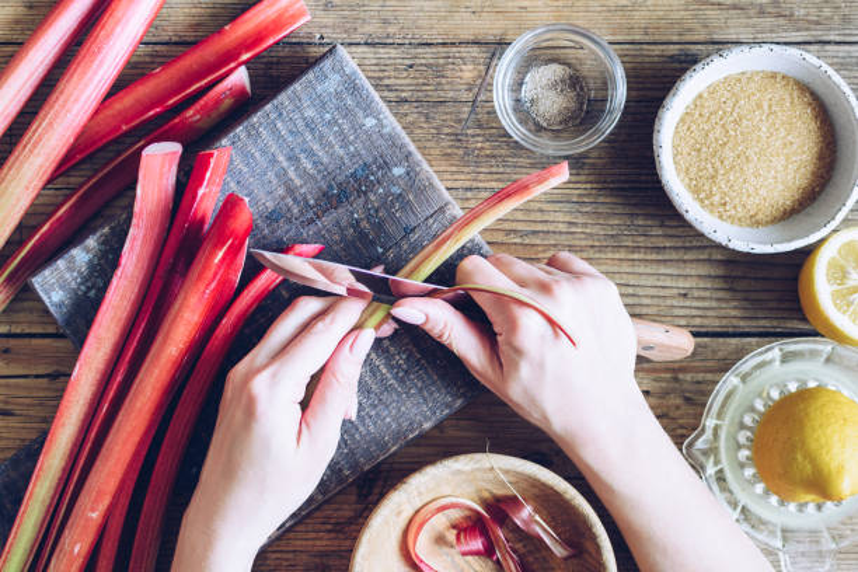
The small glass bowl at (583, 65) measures 7 centimeters across.
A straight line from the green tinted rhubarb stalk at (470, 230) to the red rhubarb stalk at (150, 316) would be 15 centimeters long.
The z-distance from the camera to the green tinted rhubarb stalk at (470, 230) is 45 centimeters.
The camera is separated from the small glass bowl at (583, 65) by 50 centimeters.
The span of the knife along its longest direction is 20 centimeters.
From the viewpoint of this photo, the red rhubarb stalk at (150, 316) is 46 centimeters away.
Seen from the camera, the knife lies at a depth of 44 centimeters.
